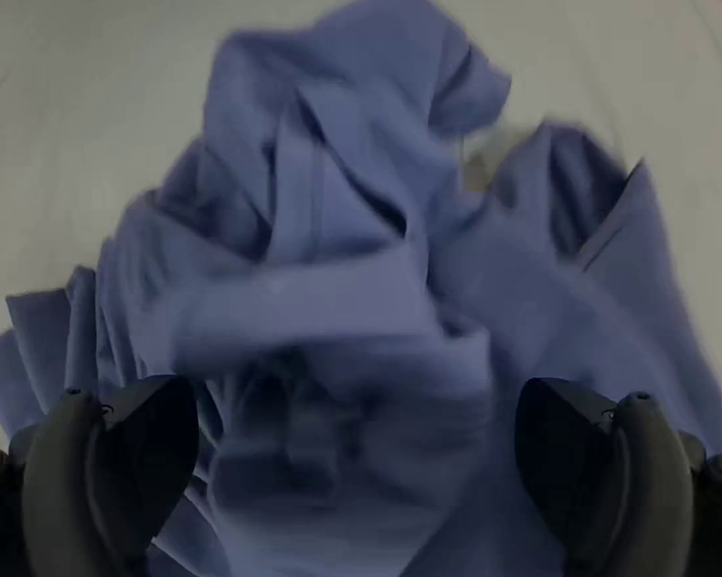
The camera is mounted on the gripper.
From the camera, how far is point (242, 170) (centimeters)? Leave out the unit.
15.0
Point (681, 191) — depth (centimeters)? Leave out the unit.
18.8
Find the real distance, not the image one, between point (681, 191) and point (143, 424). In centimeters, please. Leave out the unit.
30.3
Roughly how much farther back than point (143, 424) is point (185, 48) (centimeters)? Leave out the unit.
12.9
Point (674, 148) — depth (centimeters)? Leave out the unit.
19.6
